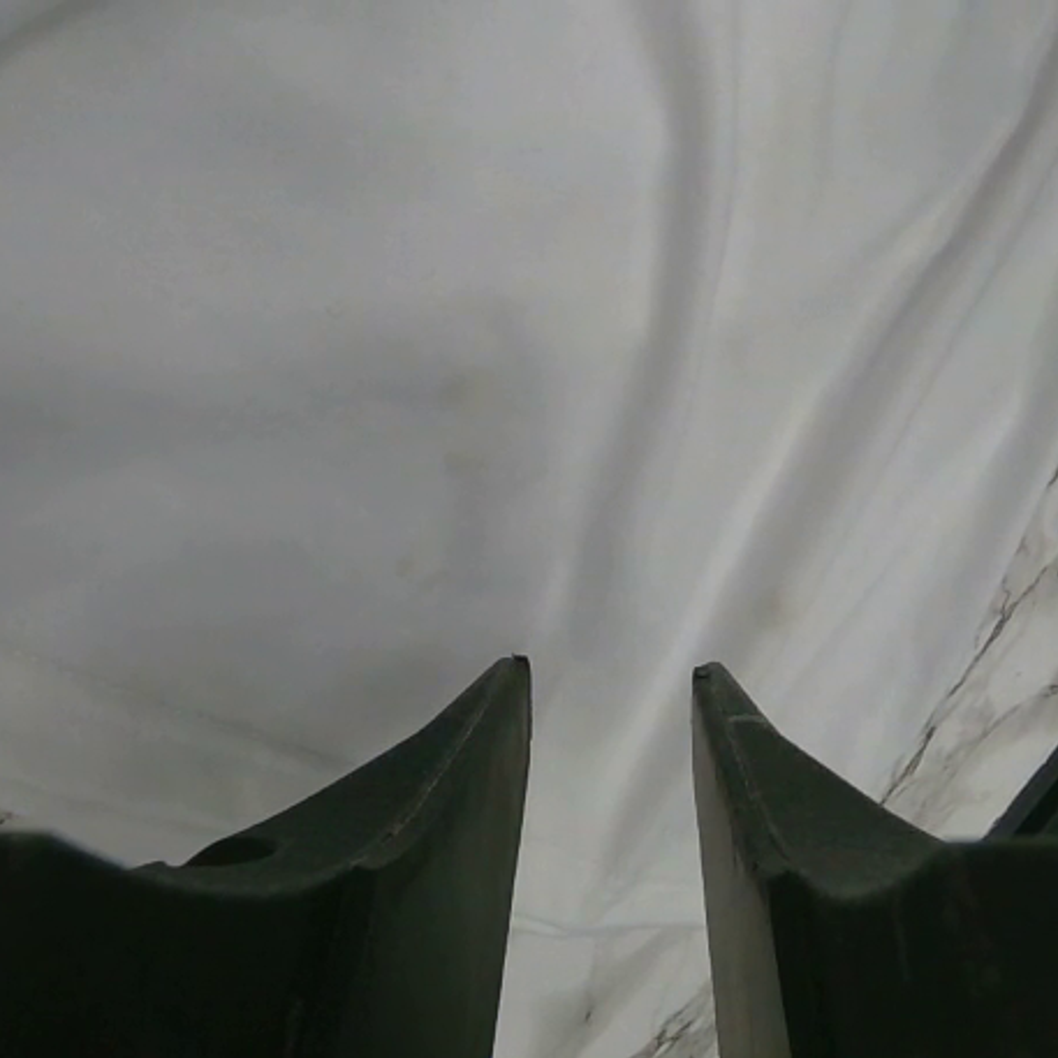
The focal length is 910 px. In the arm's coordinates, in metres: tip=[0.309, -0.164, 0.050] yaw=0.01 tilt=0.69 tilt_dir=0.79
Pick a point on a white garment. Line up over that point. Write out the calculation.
White garment: pixel (371, 348)
Spot straight below the gripper: (525, 602)
Gap right in the image ≈ -0.024 m
Gap up in the image ≈ 0.052 m
Image right, in the arm's axes = (cos(yaw), sin(yaw)) = (cos(0.01), sin(0.01)) = (1.000, 0.010)
Image up, in the arm's axes = (-sin(yaw), cos(yaw)) = (-0.010, 1.000)
Move = gap right * image right + gap up * image up = -0.024 * (1.000, 0.010) + 0.052 * (-0.010, 1.000) = (-0.025, 0.052) m
Target = tip + move = (0.309, -0.164) + (-0.025, 0.052) = (0.284, -0.112) m
Length of the move = sqrt((-0.025)^2 + 0.052^2) = 0.058 m
Already lined up (within 0.02 m)? 0.058 >= 0.02, so no
